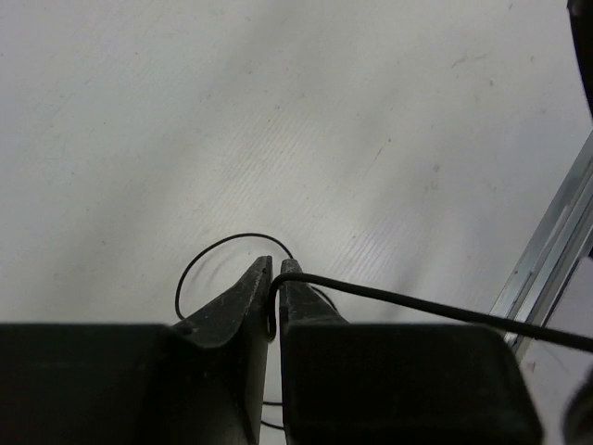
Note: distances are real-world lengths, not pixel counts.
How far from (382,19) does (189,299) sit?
0.294 meters

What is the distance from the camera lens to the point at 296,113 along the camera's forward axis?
1.005ft

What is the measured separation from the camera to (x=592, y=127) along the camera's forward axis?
34.0 cm

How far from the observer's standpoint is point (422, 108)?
0.321m

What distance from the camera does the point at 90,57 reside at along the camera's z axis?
11.42 inches

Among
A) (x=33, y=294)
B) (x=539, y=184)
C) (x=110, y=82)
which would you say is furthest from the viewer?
(x=539, y=184)

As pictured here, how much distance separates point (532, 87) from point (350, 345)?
40.1 centimetres

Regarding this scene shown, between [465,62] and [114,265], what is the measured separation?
35.0 cm

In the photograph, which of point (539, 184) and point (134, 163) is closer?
point (134, 163)

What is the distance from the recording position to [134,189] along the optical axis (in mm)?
284

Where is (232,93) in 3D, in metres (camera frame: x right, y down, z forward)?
(-0.048, -0.110, 0.301)

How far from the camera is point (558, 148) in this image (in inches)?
13.14

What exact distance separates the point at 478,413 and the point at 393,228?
0.286 m

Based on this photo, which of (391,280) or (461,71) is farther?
(461,71)

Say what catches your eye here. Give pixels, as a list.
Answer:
- thin black cord (417, 304)

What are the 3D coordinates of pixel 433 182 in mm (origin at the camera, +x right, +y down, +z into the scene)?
(125, -38, 315)

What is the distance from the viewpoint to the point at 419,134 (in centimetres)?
31.8

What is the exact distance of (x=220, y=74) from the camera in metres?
0.302
